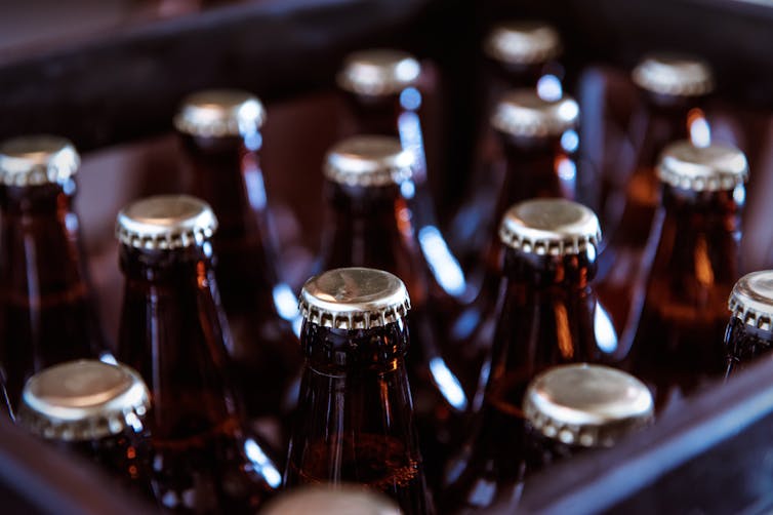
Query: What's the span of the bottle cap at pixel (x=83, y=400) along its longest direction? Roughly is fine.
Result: Around 30 mm.
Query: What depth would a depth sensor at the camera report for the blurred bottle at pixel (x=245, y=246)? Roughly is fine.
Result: Around 506 mm.
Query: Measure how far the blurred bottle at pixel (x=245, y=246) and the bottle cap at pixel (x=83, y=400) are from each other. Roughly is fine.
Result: Around 158 mm.
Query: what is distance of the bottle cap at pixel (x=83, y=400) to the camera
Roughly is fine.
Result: Around 353 mm.
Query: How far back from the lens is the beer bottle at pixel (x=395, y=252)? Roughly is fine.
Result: Around 469 mm.
